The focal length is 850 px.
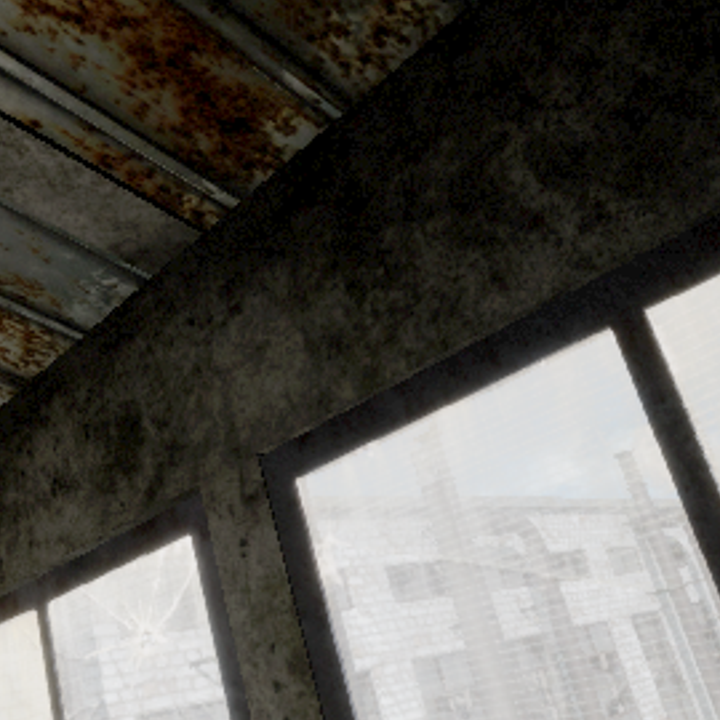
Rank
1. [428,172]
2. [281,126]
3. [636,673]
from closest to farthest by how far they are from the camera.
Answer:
[428,172] < [281,126] < [636,673]

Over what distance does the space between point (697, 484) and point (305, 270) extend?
85 centimetres

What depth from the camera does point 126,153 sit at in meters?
1.82

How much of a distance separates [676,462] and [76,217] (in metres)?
1.35

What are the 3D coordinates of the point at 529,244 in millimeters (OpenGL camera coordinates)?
(259, 182, -1500)

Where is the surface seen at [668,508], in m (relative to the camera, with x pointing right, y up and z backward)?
(12.98, -6.70, -40.14)

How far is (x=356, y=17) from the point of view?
1640 mm

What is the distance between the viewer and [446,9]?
1653mm

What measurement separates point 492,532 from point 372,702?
23.4ft

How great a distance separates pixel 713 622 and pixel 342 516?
22715mm

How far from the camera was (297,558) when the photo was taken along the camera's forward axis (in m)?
1.73

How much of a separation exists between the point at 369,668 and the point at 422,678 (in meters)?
32.9

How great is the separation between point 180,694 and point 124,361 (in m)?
15.9

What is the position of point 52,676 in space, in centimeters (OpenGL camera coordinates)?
(-87, -90, -223)

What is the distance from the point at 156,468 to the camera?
203 centimetres

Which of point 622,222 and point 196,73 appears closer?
point 622,222

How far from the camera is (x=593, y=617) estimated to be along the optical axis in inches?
1210

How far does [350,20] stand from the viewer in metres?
1.64

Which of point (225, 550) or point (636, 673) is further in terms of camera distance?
point (636, 673)

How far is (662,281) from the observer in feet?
4.49

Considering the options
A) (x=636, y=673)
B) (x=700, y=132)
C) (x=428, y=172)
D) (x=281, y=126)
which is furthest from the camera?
(x=636, y=673)

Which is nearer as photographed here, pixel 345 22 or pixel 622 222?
pixel 622 222

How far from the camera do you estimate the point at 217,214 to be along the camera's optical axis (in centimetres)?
200
